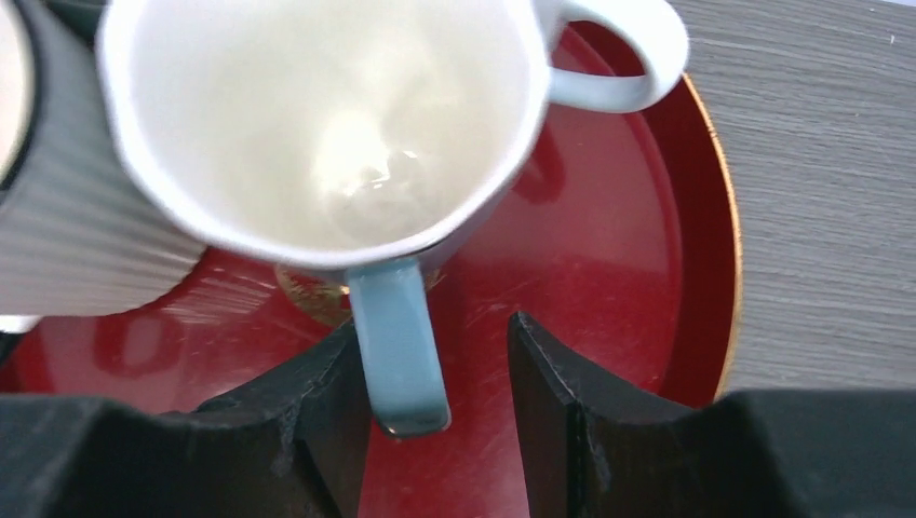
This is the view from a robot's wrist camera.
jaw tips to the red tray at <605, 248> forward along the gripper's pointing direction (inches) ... 2
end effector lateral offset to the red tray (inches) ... right by 3
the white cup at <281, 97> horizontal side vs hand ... left
